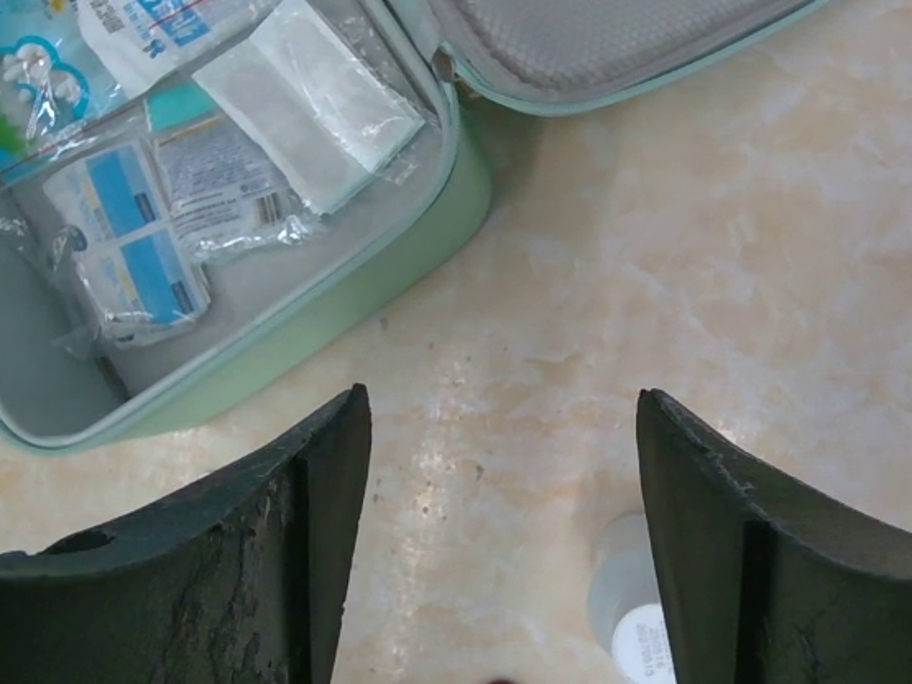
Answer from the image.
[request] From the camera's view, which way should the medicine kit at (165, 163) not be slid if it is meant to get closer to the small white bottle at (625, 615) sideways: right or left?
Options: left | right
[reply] left
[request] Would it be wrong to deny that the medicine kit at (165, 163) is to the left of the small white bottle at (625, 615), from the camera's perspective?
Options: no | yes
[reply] yes
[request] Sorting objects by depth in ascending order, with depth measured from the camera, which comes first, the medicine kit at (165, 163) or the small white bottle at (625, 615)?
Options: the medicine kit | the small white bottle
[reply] the small white bottle
